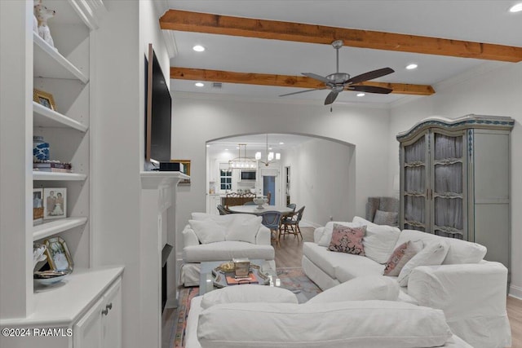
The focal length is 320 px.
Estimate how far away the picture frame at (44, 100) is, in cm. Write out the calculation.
Endpoints: (33, 89), (55, 110)
Real span ≈ 17.1 cm
Apparent span = √((55 - 33)² + (110 - 89)²) = 30 px
Distance = focal length × real span / apparent span = 320 × 17.1 / 30 = 182.4 cm
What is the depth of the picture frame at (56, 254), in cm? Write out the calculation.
Endpoints: (51, 237), (63, 271)
Real span ≈ 20.7 cm
Apparent span = √((63 - 51)² + (271 - 237)²) = 36 px
Distance = focal length × real span / apparent span = 320 × 20.7 / 36 = 184.0 cm
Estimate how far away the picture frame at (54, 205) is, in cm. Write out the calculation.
Endpoints: (54, 187), (54, 218)
Real span ≈ 17.8 cm
Apparent span = 218 - 187 = 31 px
Distance = focal length × real span / apparent span = 320 × 17.8 / 31 = 183.7 cm
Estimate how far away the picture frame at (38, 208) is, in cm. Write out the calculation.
Endpoints: (38, 188), (38, 222)
Real span ≈ 17.8 cm
Apparent span = 222 - 188 = 34 px
Distance = focal length × real span / apparent span = 320 × 17.8 / 34 = 167.5 cm
